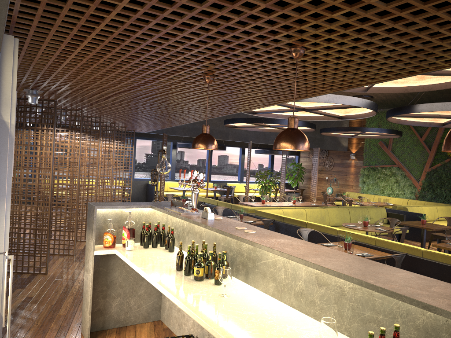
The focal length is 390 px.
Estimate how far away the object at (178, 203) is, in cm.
425.3
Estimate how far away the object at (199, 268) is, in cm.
320.1
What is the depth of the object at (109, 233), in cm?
414.1
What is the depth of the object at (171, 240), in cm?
410.3
